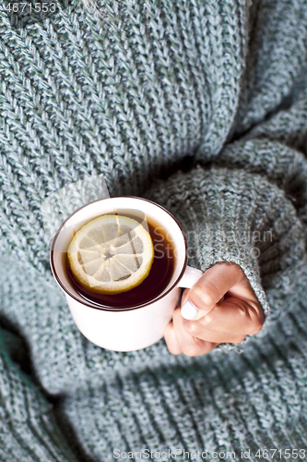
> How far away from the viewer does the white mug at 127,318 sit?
29.0 cm
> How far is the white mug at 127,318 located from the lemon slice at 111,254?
4.3 cm
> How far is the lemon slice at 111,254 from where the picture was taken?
30.7 cm
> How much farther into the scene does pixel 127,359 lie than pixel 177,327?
6.1 cm
